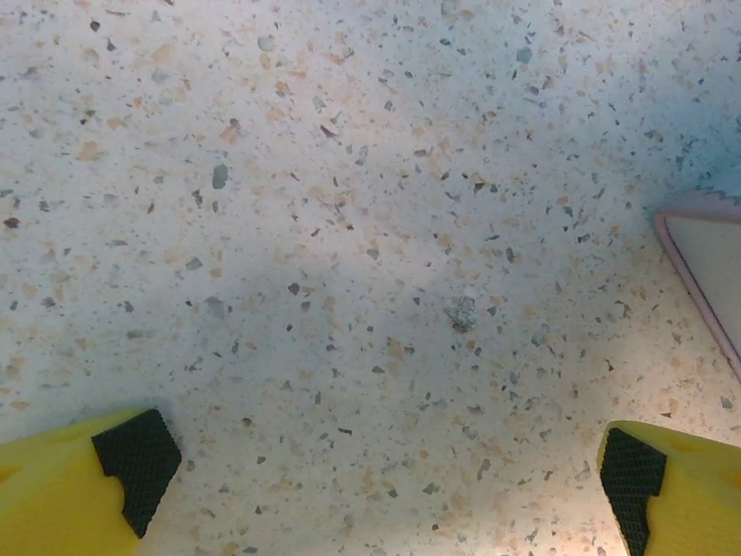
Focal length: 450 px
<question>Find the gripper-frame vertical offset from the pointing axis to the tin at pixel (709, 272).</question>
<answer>0.9 inches up</answer>
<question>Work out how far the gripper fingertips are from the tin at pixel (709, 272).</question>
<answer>about 3.6 inches</answer>
